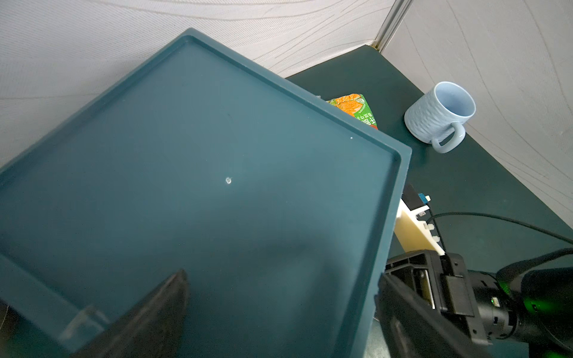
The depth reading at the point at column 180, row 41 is 17.3 cm.
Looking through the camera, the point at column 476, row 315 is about 16.0 cm away.
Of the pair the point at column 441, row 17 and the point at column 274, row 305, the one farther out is the point at column 441, row 17.
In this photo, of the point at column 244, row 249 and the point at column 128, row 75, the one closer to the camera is the point at column 244, row 249.
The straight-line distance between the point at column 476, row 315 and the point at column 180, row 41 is 32.4 cm.
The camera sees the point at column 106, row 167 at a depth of 12.5 cm.
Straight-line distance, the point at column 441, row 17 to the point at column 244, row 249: 66.2 cm.
